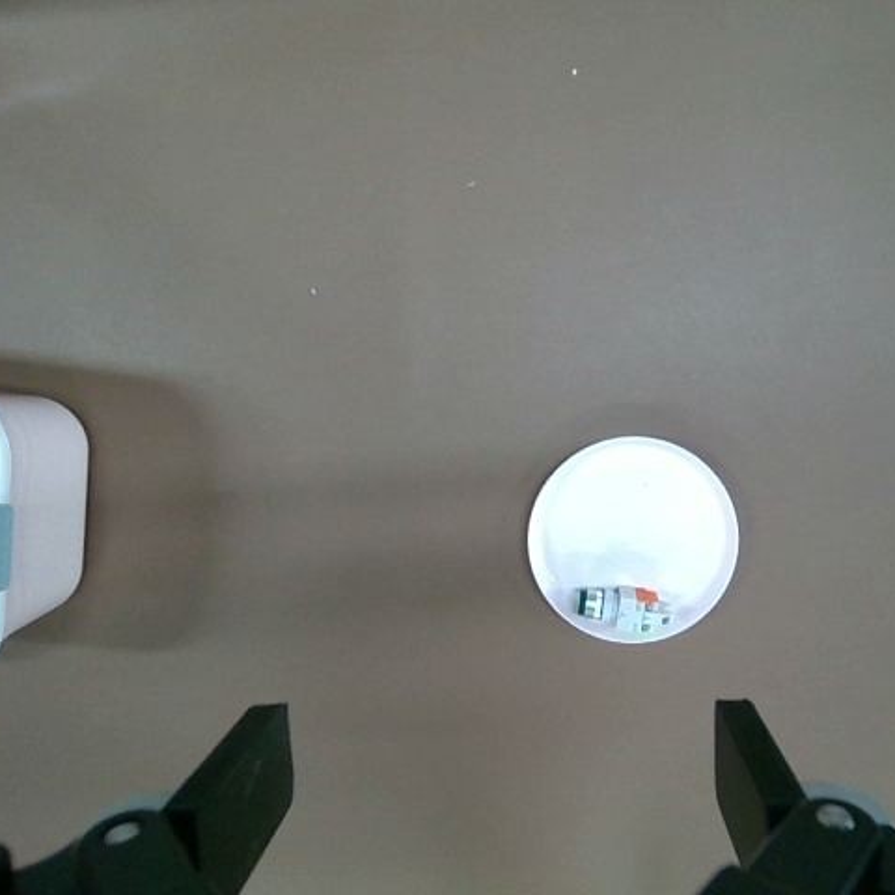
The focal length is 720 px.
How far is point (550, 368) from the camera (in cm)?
63.7
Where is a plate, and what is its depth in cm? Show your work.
Location: (634, 511)
Edge pixels: (559, 613), (707, 466)
Apparent size = √((707 − 559)² + (613 − 466)²) = 209 px
Actual size ≈ 18.5 cm
Depth = focal length × actual size ÷ apparent size = 720 × 18.5 ÷ 209 = 63.7 cm
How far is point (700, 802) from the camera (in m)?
0.672
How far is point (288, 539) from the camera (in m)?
0.658
